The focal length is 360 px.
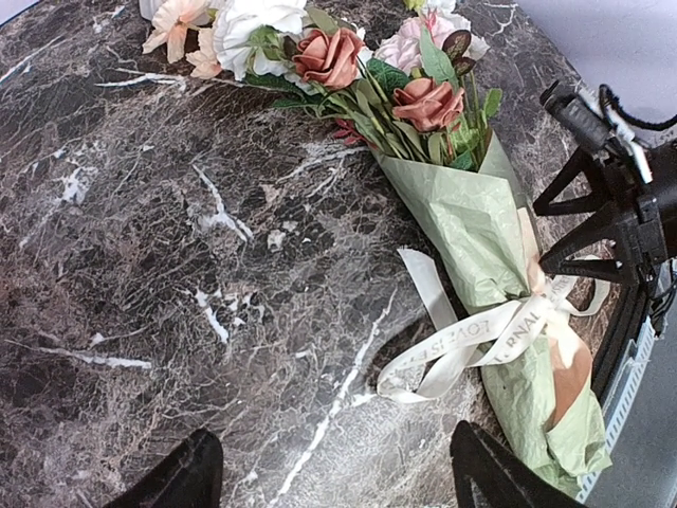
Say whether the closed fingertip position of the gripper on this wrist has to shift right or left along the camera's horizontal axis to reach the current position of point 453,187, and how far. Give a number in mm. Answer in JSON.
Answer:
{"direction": "right", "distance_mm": 80}

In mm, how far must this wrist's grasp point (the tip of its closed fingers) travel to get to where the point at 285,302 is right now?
161

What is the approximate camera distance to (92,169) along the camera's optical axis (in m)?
0.225

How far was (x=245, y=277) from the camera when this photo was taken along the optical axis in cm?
24.4

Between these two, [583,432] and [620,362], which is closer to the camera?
[583,432]

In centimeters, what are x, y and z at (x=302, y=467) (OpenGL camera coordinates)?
(-1.9, -14.8, -22.4)

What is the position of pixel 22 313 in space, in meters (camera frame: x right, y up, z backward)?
(-0.214, -0.041, -0.188)

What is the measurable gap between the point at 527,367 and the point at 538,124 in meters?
0.316

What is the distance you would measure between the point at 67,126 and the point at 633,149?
41.9 cm

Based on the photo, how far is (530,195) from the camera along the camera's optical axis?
0.350 m

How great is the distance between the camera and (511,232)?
234mm

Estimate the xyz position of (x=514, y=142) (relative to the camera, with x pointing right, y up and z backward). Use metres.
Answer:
(0.210, 0.128, -0.362)

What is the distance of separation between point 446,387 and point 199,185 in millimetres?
241

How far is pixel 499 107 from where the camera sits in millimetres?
370

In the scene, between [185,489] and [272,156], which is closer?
[185,489]

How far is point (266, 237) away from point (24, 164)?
0.678ft

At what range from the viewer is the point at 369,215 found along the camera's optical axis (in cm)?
28.3

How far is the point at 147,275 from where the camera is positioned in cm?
22.4

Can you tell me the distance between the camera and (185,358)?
0.721ft

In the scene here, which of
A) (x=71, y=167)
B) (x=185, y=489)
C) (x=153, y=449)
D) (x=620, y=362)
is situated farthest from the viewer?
(x=620, y=362)

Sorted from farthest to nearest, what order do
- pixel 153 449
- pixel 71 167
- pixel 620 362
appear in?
pixel 620 362 > pixel 71 167 > pixel 153 449

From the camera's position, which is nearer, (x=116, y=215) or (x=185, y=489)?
(x=185, y=489)

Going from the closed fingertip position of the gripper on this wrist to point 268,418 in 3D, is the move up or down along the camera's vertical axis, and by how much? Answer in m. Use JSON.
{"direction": "down", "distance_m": 0.056}

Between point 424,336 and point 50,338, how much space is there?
0.277 meters

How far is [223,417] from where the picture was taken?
0.218 metres

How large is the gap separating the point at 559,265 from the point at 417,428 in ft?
0.539

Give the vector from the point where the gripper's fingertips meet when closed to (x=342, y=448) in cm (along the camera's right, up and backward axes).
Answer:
(0.7, -8.4, -14.3)
